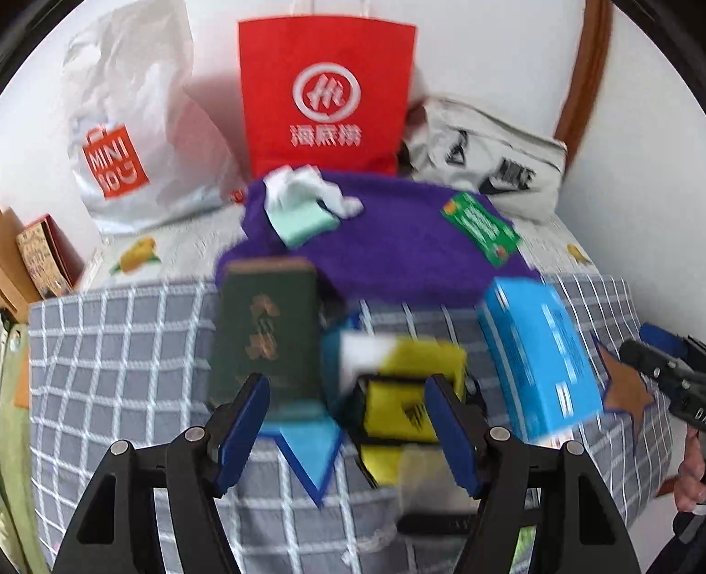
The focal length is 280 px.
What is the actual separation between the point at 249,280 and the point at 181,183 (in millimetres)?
208

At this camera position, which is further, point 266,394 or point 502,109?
point 502,109

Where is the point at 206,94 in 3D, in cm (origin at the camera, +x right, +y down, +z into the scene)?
(-24.0, -32.8, 33.9)

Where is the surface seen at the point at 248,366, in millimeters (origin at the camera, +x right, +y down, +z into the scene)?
(-66, 50, 164)

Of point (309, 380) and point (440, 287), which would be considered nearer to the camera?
point (309, 380)

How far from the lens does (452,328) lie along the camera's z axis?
0.898 ft

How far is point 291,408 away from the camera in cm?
16.2

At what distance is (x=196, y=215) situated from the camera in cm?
35.5

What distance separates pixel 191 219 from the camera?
0.35 m

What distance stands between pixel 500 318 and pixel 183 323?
0.998ft

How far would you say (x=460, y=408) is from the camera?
0.09m

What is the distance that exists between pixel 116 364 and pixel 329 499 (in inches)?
9.36

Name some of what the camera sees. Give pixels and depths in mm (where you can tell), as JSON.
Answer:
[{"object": "purple towel", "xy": [397, 249], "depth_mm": 335}, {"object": "white plastic bag", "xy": [123, 125]}, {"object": "dark green book", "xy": [265, 326], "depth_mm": 184}, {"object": "red paper bag", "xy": [324, 94], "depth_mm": 306}, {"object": "blue tissue pack", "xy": [539, 354], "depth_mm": 197}, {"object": "grey pouch", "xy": [488, 157], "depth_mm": 379}]

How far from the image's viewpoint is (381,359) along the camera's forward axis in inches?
8.24

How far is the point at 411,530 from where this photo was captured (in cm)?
13.1

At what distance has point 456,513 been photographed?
13.6cm

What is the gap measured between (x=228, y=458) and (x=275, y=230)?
11.45 inches

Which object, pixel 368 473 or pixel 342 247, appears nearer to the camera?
pixel 368 473
